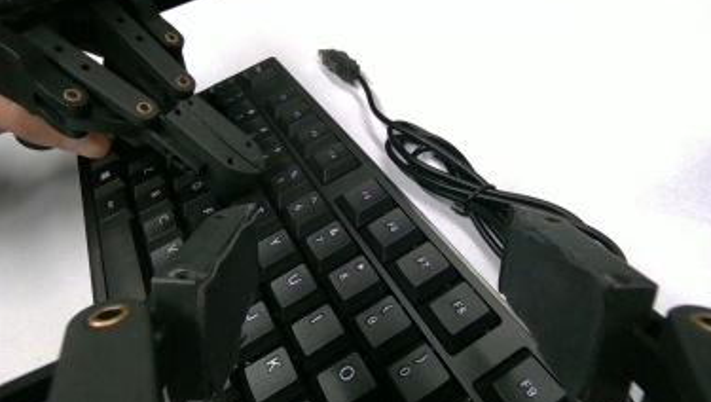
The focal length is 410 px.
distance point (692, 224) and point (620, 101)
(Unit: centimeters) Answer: 7.6 cm.
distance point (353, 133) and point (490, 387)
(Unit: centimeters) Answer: 14.6 cm.
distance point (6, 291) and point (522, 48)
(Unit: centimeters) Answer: 30.3 cm.
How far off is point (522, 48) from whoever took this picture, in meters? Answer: 0.249 m.
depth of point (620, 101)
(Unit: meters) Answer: 0.209 m.
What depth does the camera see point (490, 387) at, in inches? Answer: 4.5 in.
